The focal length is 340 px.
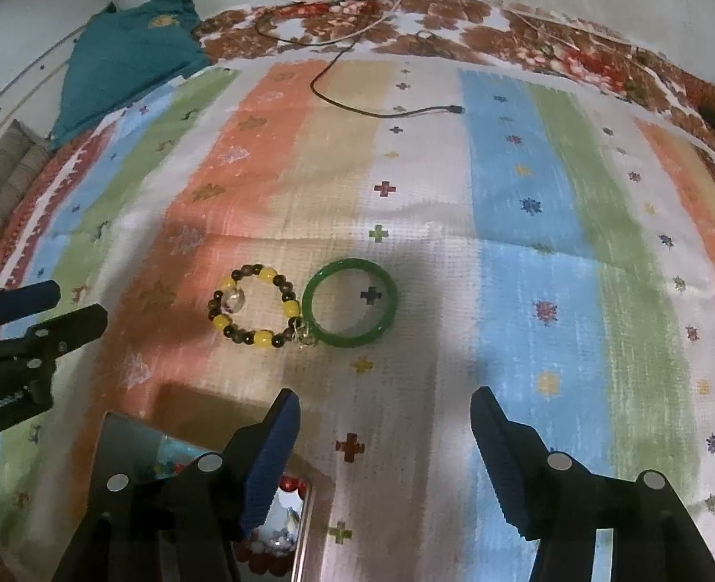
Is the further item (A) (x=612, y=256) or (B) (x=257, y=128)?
(B) (x=257, y=128)

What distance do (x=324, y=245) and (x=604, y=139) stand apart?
44.0cm

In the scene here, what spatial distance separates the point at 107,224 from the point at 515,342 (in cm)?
45.5

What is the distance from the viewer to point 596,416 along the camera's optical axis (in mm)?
194

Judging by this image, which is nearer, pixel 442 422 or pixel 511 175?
pixel 442 422

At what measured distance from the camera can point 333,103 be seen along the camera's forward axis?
16.13 inches

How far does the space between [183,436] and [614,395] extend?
330mm

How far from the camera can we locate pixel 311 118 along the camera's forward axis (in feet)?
1.300

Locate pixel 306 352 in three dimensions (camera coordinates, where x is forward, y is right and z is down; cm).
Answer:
(24.3, -3.7, 4.4)

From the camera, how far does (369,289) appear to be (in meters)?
0.264

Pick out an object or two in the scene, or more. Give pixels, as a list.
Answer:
- open metal tin (303, 549)
- green bangle (349, 302)

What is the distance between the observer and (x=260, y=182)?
340 mm

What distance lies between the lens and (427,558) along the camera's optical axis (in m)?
0.158

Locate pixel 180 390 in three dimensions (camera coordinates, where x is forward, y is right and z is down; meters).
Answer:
(0.230, -0.138, 0.073)

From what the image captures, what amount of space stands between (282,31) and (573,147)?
25.39 inches

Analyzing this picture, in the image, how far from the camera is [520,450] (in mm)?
77

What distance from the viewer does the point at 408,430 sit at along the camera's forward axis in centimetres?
20.5

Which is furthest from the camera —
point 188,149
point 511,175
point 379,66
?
point 379,66
